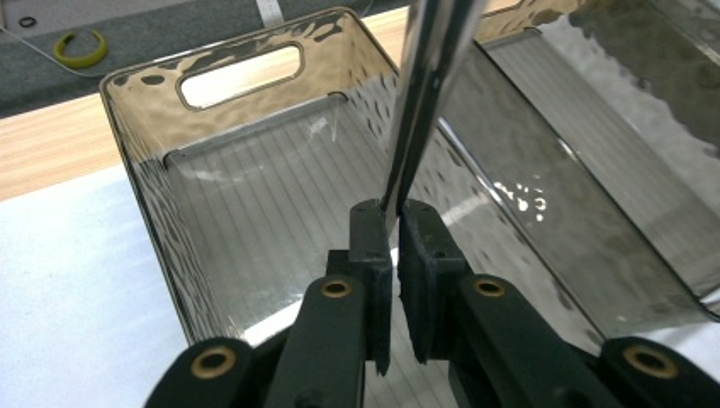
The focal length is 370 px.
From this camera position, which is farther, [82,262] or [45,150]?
[45,150]

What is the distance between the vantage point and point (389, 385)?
208mm

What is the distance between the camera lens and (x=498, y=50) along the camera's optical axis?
34.6 centimetres

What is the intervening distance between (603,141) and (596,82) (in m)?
0.06

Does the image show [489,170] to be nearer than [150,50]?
Yes

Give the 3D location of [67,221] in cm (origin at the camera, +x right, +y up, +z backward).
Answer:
(-19.2, -1.2, -24.0)

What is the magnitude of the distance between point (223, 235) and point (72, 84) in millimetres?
1233

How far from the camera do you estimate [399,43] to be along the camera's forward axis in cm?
34.4

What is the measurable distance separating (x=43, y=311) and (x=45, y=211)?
0.07 meters

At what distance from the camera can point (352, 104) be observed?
0.29 m

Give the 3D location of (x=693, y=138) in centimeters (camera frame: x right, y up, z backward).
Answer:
(25.2, 4.9, -27.4)

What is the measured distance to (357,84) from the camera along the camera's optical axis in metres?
0.27

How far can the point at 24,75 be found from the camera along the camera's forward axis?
1110 millimetres

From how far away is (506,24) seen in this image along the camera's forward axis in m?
0.34

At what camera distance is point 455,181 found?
0.21 meters

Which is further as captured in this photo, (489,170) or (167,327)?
(489,170)

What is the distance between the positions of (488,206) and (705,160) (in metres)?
0.21

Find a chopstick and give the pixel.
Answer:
[430,77]
